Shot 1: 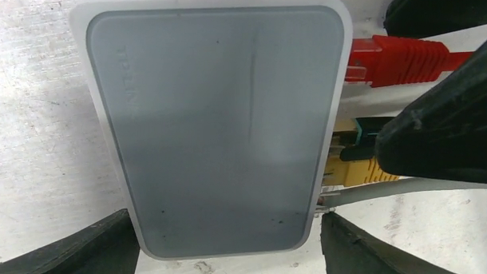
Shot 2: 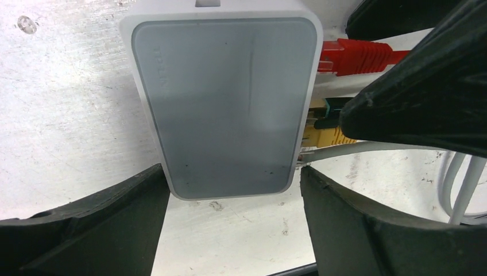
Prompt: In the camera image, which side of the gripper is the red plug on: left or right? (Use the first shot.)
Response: Right

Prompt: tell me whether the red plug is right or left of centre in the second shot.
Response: Right

